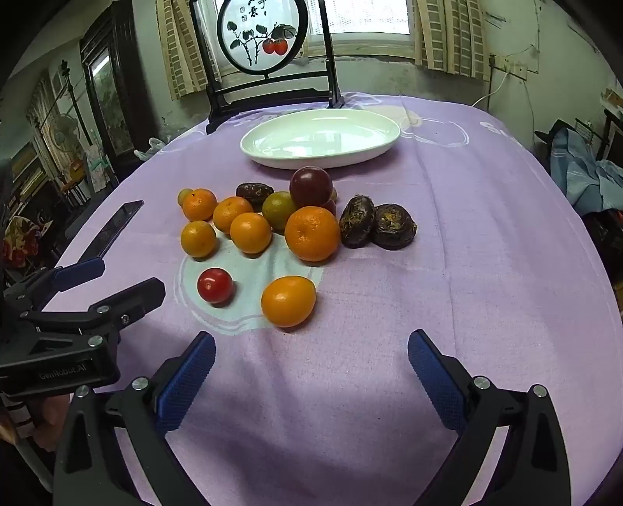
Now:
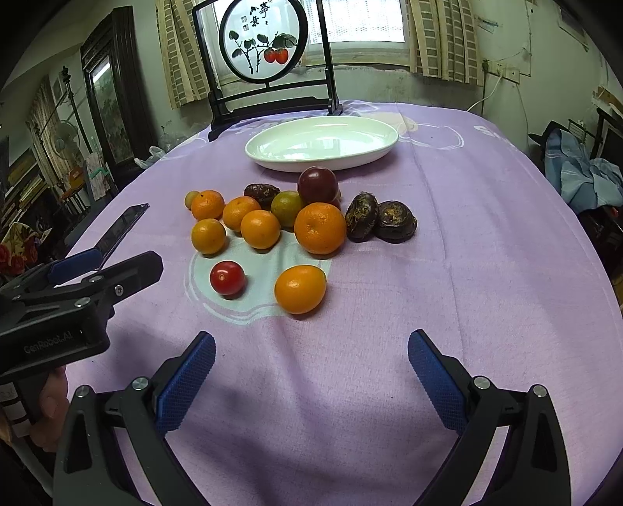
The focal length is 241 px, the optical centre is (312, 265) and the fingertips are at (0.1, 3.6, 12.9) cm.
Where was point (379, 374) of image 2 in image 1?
[366, 392]
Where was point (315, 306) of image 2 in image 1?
[304, 319]
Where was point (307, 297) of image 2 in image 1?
[294, 310]
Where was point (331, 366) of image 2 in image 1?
[318, 382]
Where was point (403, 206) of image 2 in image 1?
[402, 210]
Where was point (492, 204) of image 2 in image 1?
[498, 210]
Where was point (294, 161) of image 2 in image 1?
[290, 158]
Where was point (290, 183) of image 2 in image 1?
[285, 181]
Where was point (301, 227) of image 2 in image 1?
[292, 233]
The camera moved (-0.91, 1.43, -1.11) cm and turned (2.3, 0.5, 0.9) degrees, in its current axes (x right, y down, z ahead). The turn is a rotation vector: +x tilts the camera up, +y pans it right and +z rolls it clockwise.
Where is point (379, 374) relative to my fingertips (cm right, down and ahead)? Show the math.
In image 1: (366, 392)
Lens distortion: too large to triangulate
Depth by eye ≈ 14.0 cm
Right of the camera ≈ 4.3 cm
Down from the camera ≈ 7.1 cm
From the fingertips = (right, down, depth) - fingertips = (4.3, 7.1, 14.0) - (0.1, 3.6, 12.9) = (4.2, 3.5, 1.1) cm
Would closing now pinch that exact spot? no
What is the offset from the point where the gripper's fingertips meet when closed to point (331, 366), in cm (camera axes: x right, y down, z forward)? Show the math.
In image 1: (318, 382)
Lens distortion: too large to triangulate
Depth by eye ≈ 14.9 cm
Right of the camera ≈ 1.3 cm
Down from the camera ≈ 6.7 cm
From the fingertips = (right, down, depth) - fingertips = (1.3, 6.7, 14.9) - (0.1, 3.6, 12.9) = (1.2, 3.1, 2.0) cm
Would closing now pinch that exact spot? no
